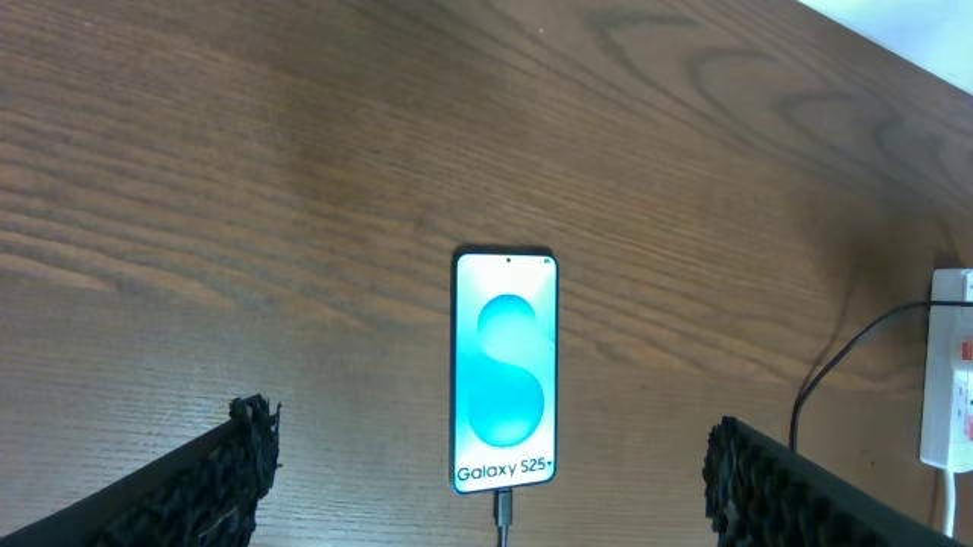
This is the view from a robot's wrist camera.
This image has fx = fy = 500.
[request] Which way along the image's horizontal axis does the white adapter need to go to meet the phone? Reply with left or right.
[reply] left
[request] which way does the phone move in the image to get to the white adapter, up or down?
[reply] down
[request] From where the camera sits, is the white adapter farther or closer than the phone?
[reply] farther
